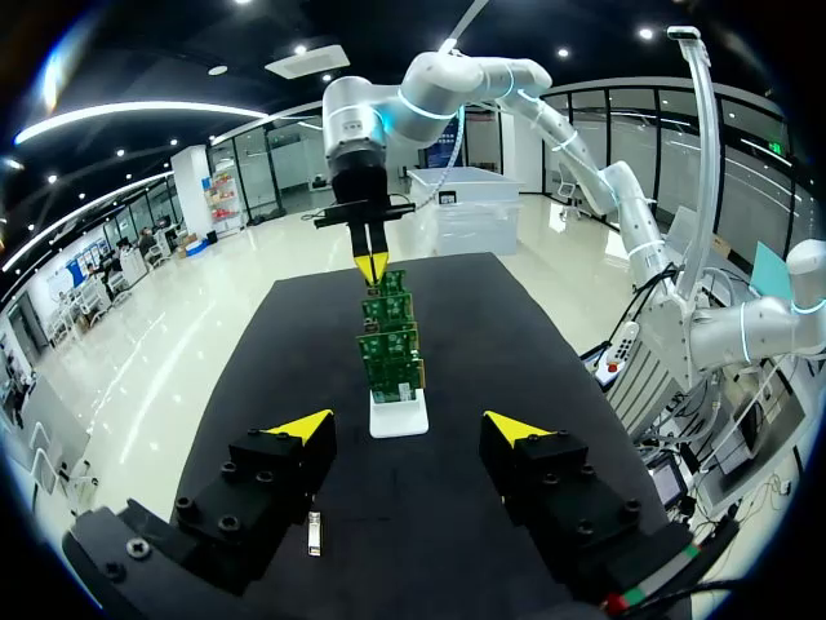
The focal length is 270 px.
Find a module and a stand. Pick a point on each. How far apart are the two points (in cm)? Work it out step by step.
Module: pixel (314, 534), depth ≈ 21.8 cm
Stand: pixel (399, 415), depth ≈ 36.2 cm
Gap in the image plane ≈ 14.3 cm
Depth gap = 36.2 − 21.8 = 14.4 cm
Straight-line distance = √(gap in the image plane² + depth gap²) = √(14.3² + 14.4²) = 20.3 cm
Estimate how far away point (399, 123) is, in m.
0.343
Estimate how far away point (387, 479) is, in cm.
28.8
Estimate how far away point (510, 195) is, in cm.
233.6
